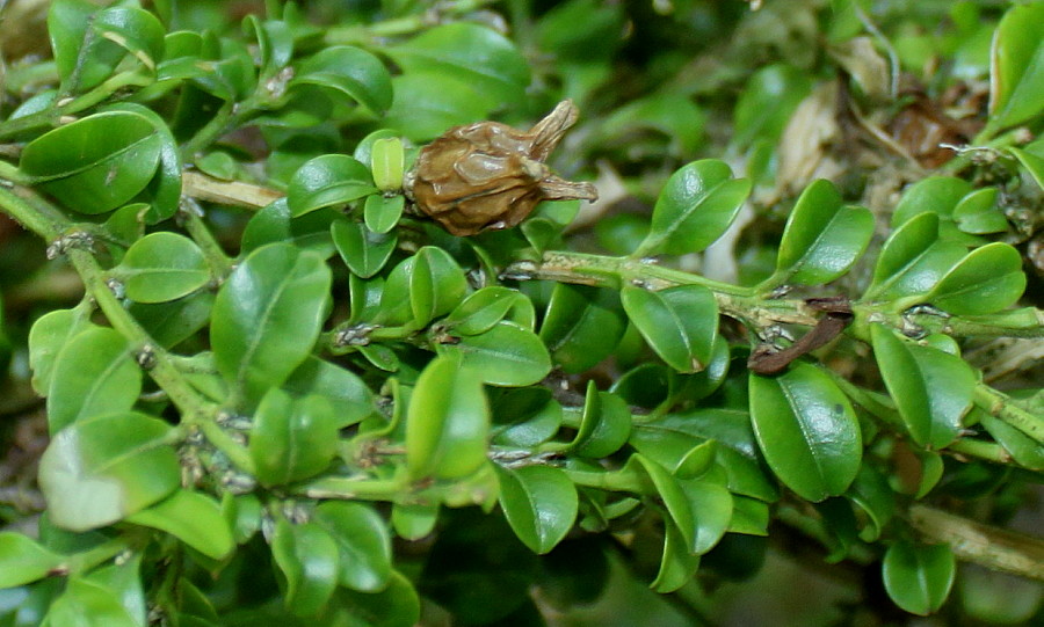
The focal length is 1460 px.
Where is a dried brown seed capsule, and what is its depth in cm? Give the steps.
Pixel: (493, 174)
Edges: (414, 197), (574, 121)
Size in pixels = √((574 − 414)² + (197 − 121)²) = 177 px
Real size ≈ 1.3 cm
Distance = focal length × real size / size in pixels = 1460 × 1.3 / 177 = 10.7 cm
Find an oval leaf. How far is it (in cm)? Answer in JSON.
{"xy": [806, 431], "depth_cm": 10.8}
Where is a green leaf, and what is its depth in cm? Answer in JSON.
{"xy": [269, 316], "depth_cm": 9.6}
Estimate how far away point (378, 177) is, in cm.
10.9
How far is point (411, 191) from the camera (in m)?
0.110
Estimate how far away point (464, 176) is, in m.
0.106
